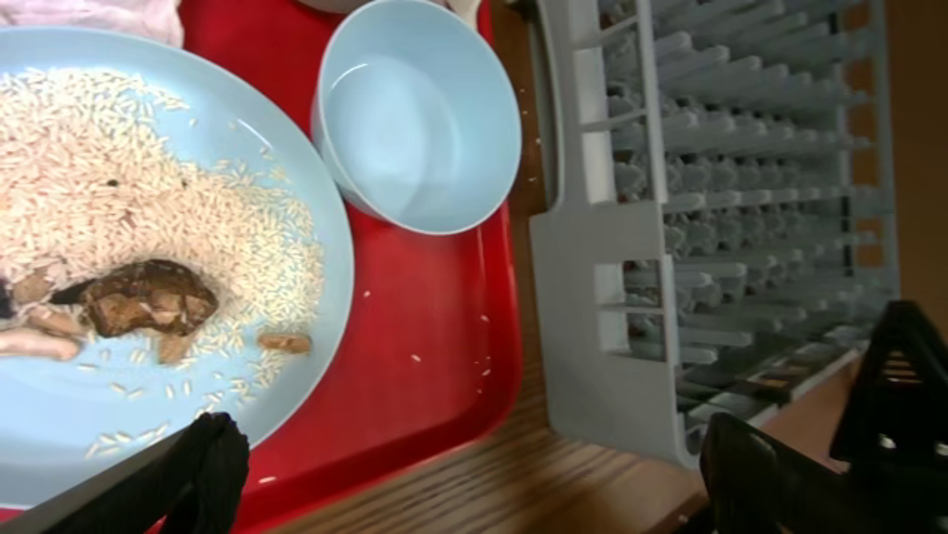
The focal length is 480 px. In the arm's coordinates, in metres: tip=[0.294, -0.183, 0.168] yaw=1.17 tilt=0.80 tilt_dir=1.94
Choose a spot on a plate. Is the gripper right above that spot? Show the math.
Plate: at (64, 410)
Spot straight below the gripper: (263, 354)
Error right in the image ≈ -0.074 m
Error up in the image ≈ -0.018 m
Image right, in the arm's axes = (cos(yaw), sin(yaw)) = (cos(1.17), sin(1.17)) = (0.390, 0.921)
Image up, in the arm's axes = (-sin(yaw), cos(yaw)) = (-0.921, 0.390)
Move = error right · image right + error up · image up = -0.074 · (0.390, 0.921) + (-0.018) · (-0.921, 0.390) = (-0.012, -0.075) m
Target = tip + move = (0.294, -0.183) + (-0.012, -0.075) = (0.282, -0.258) m
Distance to move = √((-0.012)² + (-0.075)²) = 0.076 m
Lined up (within 0.02 m)? 0.076 ≥ 0.02, so no
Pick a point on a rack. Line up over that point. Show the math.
Rack: at (713, 298)
Spot straight below the gripper: (263, 354)
Error right in the image ≈ 0.403 m
Error up in the image ≈ 0.030 m
Image right, in the arm's axes = (cos(yaw), sin(yaw)) = (cos(1.17), sin(1.17)) = (0.390, 0.921)
Image up, in the arm's axes = (-sin(yaw), cos(yaw)) = (-0.921, 0.390)
Move = error right · image right + error up · image up = 0.403 · (0.390, 0.921) + 0.030 · (-0.921, 0.390) = (0.130, 0.383) m
Target = tip + move = (0.294, -0.183) + (0.130, 0.383) = (0.424, 0.200) m
Distance to move = √(0.130² + 0.383²) = 0.404 m
Already lined up (within 0.02 m)? 0.404 ≥ 0.02, so no
